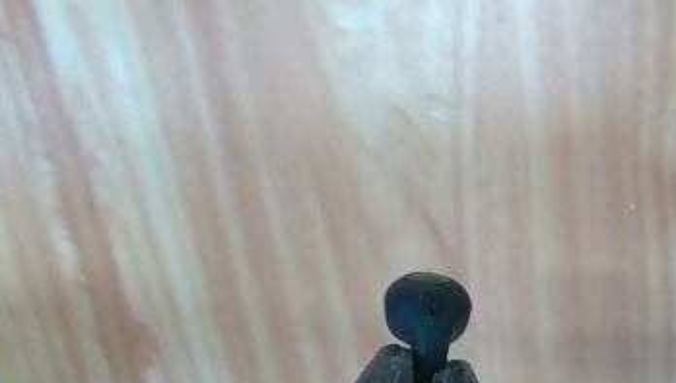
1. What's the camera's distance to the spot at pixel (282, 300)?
Roughly 24.7 cm.
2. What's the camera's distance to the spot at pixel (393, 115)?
Roughly 21.2 cm.
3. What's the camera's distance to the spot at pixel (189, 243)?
Roughly 25.6 cm.
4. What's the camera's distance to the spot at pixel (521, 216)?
Roughly 20.4 cm.
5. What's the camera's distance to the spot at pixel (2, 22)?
Roughly 26.0 cm.
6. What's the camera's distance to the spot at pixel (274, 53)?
Roughly 22.3 cm.
